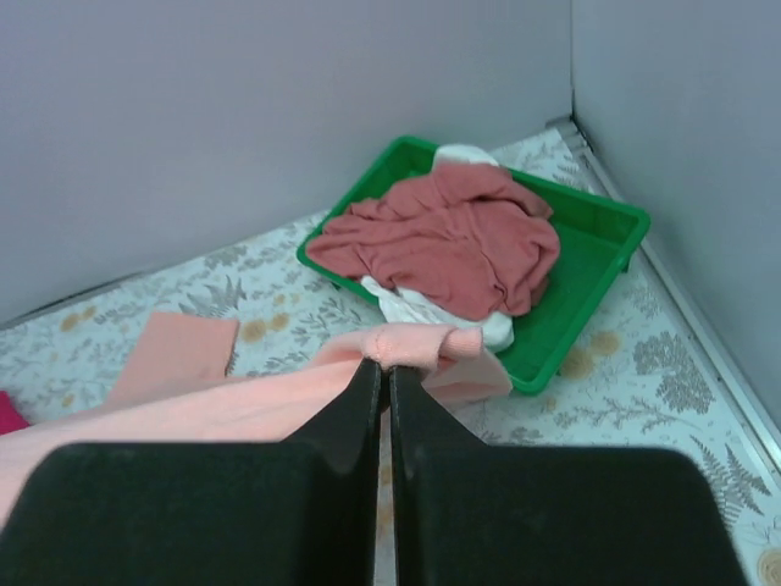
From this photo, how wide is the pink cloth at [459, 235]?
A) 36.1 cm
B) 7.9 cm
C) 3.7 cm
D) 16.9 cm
D
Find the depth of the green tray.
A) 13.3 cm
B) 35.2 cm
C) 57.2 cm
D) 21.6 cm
C
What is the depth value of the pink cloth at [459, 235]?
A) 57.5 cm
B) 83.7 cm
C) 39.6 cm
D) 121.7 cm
A
